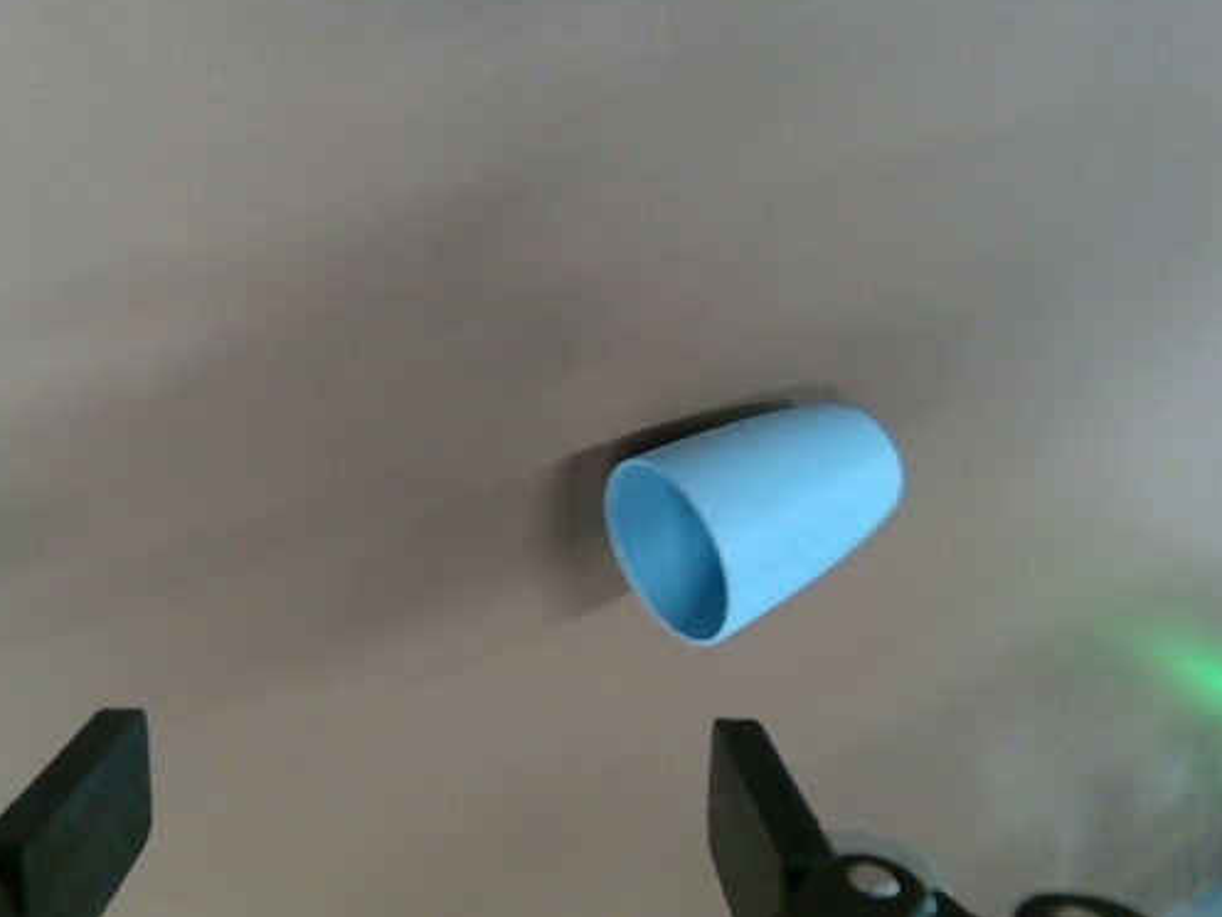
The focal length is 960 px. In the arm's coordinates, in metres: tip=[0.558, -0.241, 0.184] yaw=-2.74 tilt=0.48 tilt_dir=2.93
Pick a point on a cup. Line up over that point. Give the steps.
Cup: pixel (732, 516)
Going straight down, the gripper lands at: (243, 419)
Offset right in the picture ≈ 0.161 m
Offset up in the picture ≈ -0.045 m
Picture right, in the arm's axes = (cos(yaw), sin(yaw)) = (cos(-2.74), sin(-2.74)) = (-0.920, -0.391)
Picture up, in the arm's axes = (-sin(yaw), cos(yaw)) = (0.391, -0.920)
Move = offset right * picture right + offset up * picture up = 0.161 * (-0.920, -0.391) + (-0.045) * (0.391, -0.920) = (-0.166, -0.022) m
New position = tip + move = (0.558, -0.241) + (-0.166, -0.022) = (0.392, -0.263) m
Distance to move = sqrt((-0.166)^2 + (-0.022)^2) = 0.167 m
Lined up to begin with (within 0.02 m)? 0.167 >= 0.02, so no
